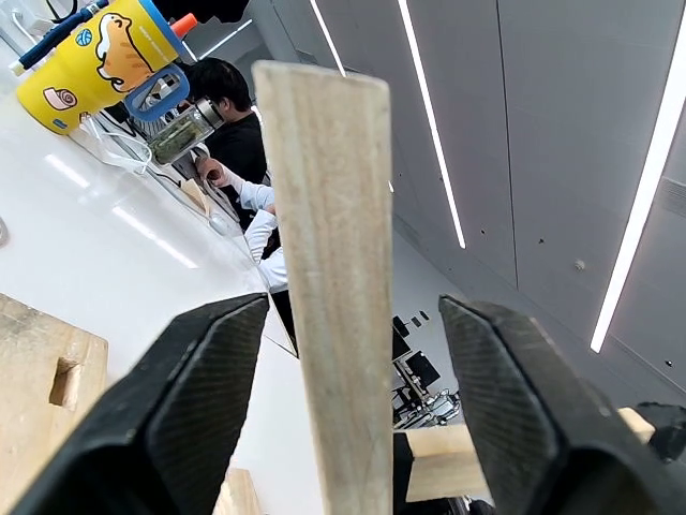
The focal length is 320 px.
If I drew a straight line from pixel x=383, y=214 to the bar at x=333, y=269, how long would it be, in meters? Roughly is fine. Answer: 0.02 meters
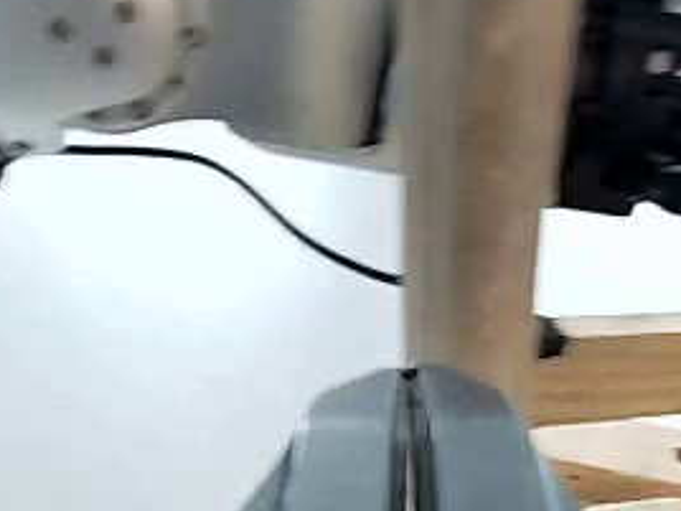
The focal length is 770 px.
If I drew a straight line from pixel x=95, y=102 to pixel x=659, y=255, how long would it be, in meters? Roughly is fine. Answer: 0.37 meters
